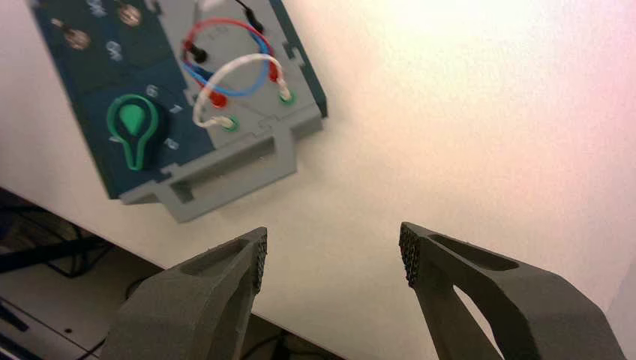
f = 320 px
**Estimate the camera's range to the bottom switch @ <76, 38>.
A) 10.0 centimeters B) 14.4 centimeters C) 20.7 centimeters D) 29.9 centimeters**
D

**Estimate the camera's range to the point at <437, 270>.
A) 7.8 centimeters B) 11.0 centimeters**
B

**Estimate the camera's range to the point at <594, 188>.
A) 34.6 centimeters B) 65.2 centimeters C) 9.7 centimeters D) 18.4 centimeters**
A

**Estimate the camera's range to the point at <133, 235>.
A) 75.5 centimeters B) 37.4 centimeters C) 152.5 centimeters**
B

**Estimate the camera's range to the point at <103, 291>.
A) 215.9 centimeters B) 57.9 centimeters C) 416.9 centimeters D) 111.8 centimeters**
B

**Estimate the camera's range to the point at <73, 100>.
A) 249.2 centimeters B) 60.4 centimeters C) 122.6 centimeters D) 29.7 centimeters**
D

